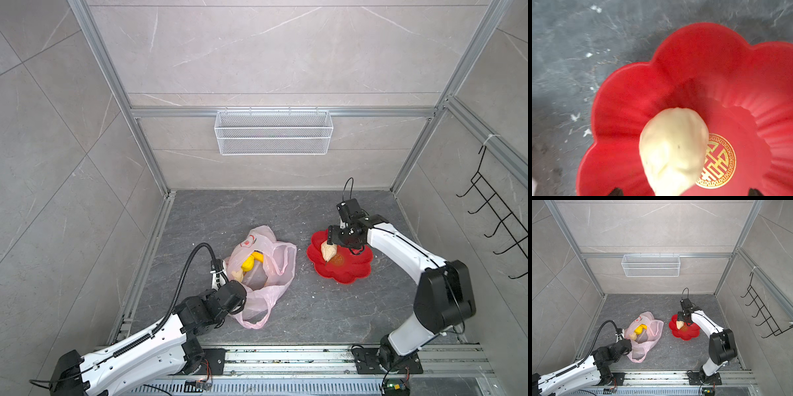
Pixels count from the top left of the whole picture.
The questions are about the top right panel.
- How far away from the viewer does the gold emblem located at [716, 161] sit?
- 190 millimeters
- I'd like the distance from the camera to the spot at pixel [719, 151].
- 189 millimeters
- What's farther from the viewpoint: the spot at pixel [658, 110] or the spot at pixel [750, 95]?
- the spot at pixel [658, 110]
